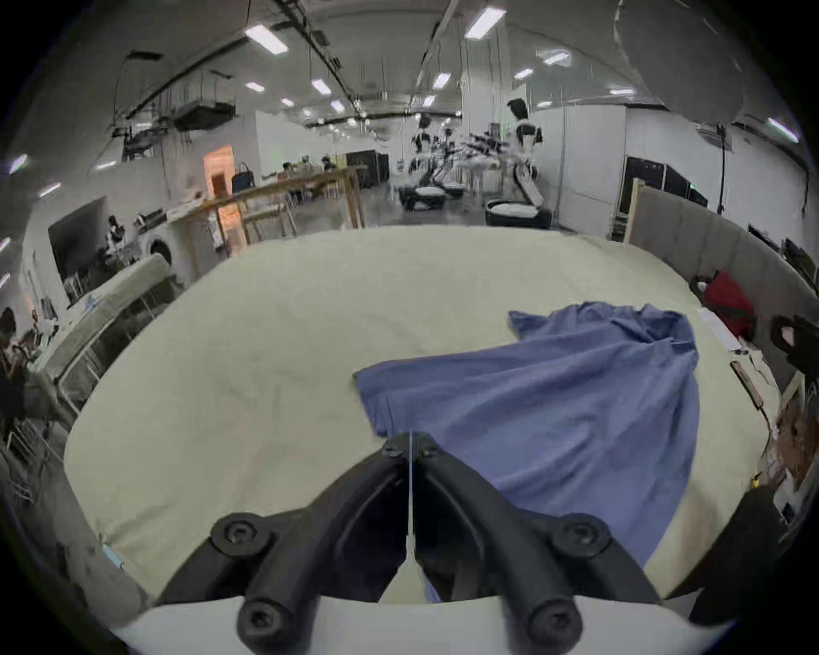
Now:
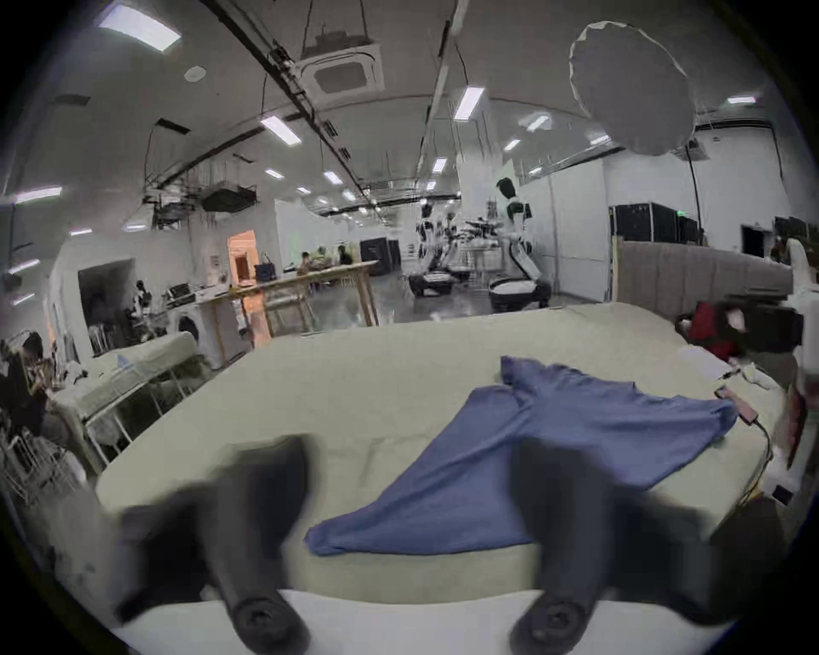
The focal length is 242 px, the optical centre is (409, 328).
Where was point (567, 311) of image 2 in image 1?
[582, 240]
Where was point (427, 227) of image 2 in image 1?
[423, 139]
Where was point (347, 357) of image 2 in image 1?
[337, 258]
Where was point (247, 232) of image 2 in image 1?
[224, 148]
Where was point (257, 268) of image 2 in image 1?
[235, 179]
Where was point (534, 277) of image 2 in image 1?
[536, 203]
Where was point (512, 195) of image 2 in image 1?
[524, 116]
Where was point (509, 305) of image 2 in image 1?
[506, 227]
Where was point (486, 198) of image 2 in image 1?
[490, 120]
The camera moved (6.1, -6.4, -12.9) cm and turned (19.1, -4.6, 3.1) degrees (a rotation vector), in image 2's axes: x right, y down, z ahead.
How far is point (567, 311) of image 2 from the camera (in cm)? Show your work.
Match in image 1: (582, 240)
Lens distortion: too large to triangulate
Depth ≈ 101.9 cm
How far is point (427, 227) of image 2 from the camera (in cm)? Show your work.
Match in image 1: (423, 139)
Lens distortion: too large to triangulate
Depth ≈ 358.2 cm
